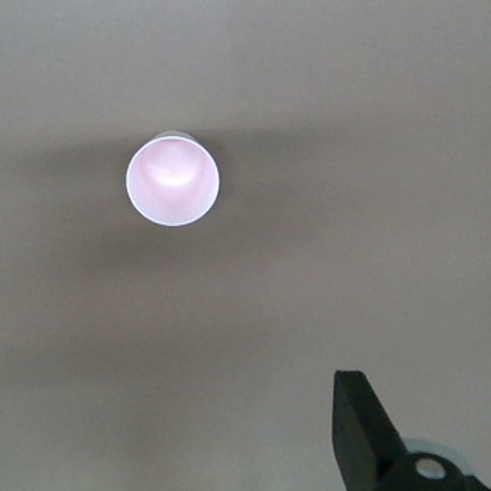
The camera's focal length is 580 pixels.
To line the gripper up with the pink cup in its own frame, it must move 10 mm up.
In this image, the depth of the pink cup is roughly 558 mm.
